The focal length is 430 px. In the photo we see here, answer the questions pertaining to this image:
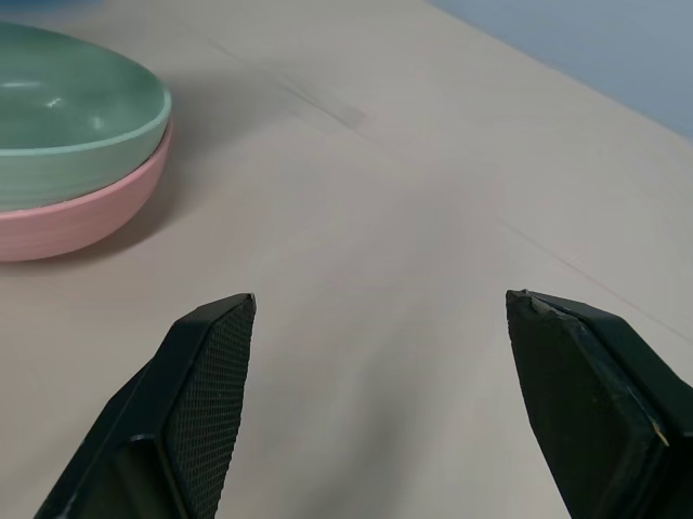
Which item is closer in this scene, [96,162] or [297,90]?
[96,162]

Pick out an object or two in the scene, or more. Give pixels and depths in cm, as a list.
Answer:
- salmon-pink plastic bowl (75, 217): 18.0 cm

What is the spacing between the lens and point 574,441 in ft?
0.23

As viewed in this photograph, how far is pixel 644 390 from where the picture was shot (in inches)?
2.36

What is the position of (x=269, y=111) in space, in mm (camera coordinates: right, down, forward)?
(-58, -119, 345)

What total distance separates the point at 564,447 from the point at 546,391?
10mm

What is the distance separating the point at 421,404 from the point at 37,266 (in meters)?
0.20

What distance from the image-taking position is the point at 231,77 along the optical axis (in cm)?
36.1

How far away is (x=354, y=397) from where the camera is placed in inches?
7.71

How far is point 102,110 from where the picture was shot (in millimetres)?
247

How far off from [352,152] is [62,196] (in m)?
0.21

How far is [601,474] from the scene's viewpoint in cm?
6.3

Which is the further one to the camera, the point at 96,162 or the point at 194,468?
the point at 96,162

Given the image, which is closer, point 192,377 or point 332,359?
point 192,377

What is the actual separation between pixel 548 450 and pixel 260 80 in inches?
14.36

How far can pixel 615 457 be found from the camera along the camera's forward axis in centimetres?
6.0

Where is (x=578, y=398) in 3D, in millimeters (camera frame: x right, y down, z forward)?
(39, 23, 69)

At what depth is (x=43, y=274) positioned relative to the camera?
20.3 cm
